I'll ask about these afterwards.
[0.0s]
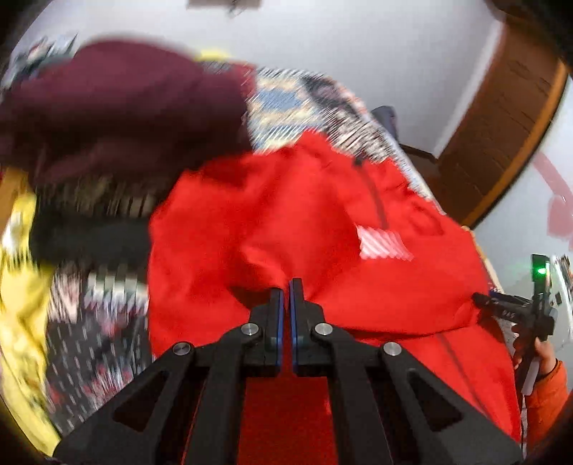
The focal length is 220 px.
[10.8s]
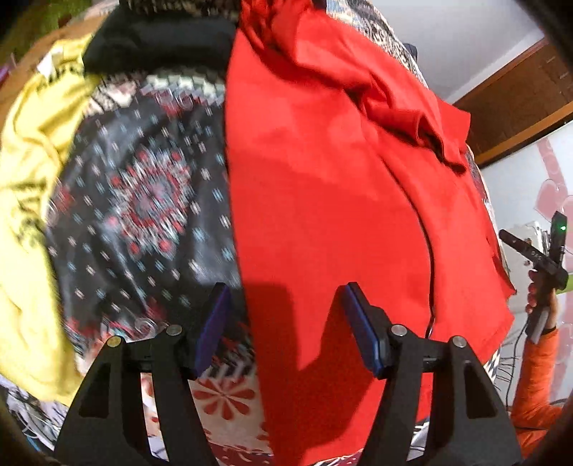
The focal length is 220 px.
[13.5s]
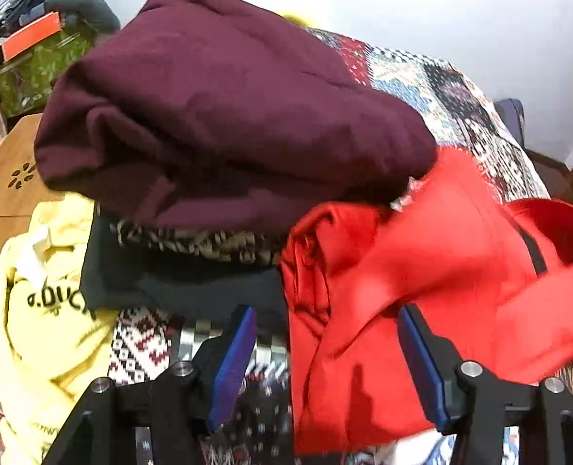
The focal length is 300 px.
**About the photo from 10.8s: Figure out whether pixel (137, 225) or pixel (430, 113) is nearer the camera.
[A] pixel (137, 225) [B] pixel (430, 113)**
A

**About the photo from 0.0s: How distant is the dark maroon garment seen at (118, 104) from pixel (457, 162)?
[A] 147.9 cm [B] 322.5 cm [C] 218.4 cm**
C

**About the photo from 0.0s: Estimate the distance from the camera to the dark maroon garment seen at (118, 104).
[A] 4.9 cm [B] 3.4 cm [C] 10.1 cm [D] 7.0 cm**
C

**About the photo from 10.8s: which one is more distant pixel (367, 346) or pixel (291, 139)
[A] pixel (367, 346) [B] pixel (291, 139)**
B

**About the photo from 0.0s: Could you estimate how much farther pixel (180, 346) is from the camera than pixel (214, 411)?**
2.5 cm.

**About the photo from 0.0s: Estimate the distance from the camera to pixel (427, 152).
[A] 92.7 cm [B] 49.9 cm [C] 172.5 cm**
C

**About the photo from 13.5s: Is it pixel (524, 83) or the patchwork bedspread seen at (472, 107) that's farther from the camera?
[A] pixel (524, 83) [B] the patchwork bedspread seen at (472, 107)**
A

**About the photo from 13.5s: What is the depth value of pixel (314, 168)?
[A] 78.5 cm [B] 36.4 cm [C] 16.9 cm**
C

